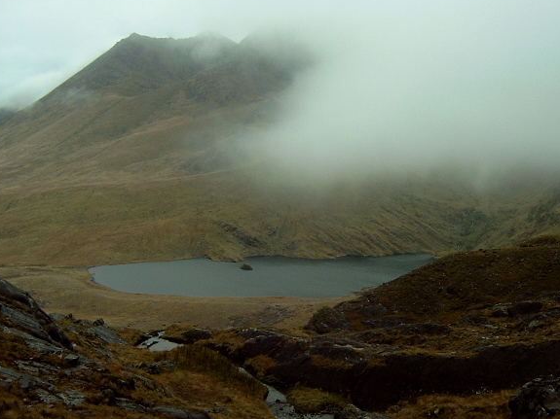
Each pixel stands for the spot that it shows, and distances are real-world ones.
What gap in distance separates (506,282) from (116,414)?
5113cm

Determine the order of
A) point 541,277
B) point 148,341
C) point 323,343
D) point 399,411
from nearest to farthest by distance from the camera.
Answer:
1. point 399,411
2. point 323,343
3. point 541,277
4. point 148,341

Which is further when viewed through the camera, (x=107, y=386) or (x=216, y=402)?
(x=216, y=402)

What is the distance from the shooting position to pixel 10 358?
2576 cm

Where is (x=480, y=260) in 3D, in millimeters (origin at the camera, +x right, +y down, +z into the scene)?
(28360, 7281, 65957)

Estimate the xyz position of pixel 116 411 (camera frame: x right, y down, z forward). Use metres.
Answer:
(-9.14, 11.34, 25.04)

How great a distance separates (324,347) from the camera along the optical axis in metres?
47.4

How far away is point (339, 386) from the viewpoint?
137ft

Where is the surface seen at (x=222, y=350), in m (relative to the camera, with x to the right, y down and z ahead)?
(-7.29, 17.95, 57.50)

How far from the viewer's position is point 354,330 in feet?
197

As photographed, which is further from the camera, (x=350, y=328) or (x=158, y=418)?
(x=350, y=328)

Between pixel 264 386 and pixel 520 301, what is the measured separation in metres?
28.6

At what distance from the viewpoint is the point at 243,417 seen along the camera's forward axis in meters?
34.4

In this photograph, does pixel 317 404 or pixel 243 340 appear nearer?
pixel 317 404

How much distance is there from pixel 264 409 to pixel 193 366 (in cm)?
1063

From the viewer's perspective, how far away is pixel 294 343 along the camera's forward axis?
169 ft

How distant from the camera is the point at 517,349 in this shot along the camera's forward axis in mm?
34762

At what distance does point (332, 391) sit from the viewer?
42.0 meters

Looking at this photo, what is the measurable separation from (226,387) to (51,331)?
16377 millimetres

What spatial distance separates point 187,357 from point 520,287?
41.1m

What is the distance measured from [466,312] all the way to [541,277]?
12161 mm

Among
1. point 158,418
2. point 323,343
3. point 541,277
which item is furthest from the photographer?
point 541,277

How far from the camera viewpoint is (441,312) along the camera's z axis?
57127mm
